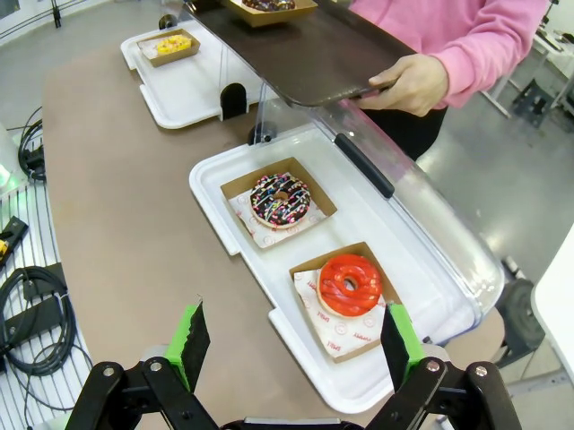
Q1. How wide do my fingers need to spread to hold the sprinkled donut at (280,197), in inches?
A1. Roughly 3.6 in

Q2. Give your best guess for how wide the red donut at (352,299) is. Give it in inches.
A2. Roughly 3.5 in

Q3. Please tell me the depth of the red donut at (352,299) as seen from the camera. Give it in inches.
A3. Roughly 16.8 in

